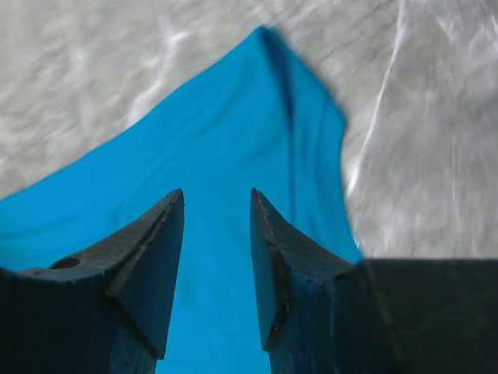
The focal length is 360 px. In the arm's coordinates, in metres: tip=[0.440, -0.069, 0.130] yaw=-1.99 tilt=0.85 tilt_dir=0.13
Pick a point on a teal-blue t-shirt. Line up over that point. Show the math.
Teal-blue t-shirt: pixel (255, 123)
Where the gripper would land: (307, 156)
Error right in the image ~ -0.039 m
Error up in the image ~ 0.021 m
Image right, in the arm's axes = (cos(yaw), sin(yaw)) = (cos(-1.99), sin(-1.99)) = (-0.407, -0.913)
Image up, in the arm's axes = (-sin(yaw), cos(yaw)) = (0.913, -0.407)
Move = error right * image right + error up * image up = -0.039 * (-0.407, -0.913) + 0.021 * (0.913, -0.407) = (0.035, 0.027) m
New position = tip + move = (0.440, -0.069) + (0.035, 0.027) = (0.475, -0.042) m
Distance to move = sqrt(0.035**2 + 0.027**2) = 0.044 m
Lined up to begin with (within 0.02 m)? 0.044 >= 0.02, so no
